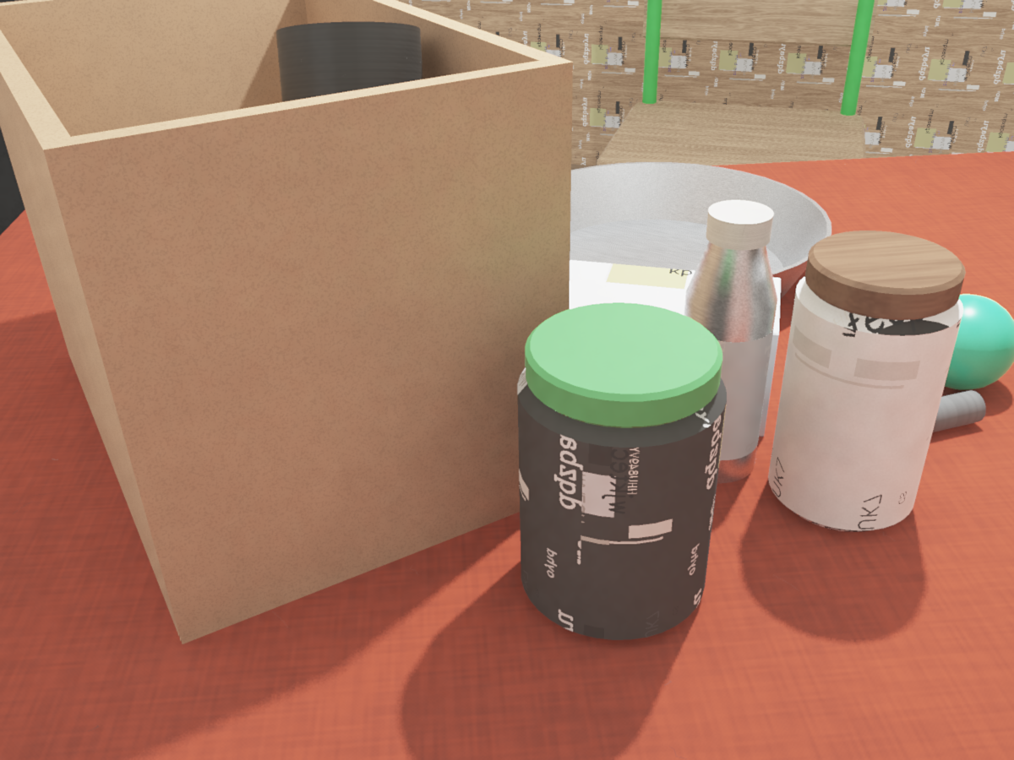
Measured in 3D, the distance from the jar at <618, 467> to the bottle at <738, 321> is 13 cm.
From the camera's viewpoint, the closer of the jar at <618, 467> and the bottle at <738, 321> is the jar.
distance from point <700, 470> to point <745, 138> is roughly 146 cm
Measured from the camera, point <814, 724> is 37 cm away.
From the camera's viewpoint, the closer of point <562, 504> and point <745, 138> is point <562, 504>.
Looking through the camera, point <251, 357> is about 37 cm away.
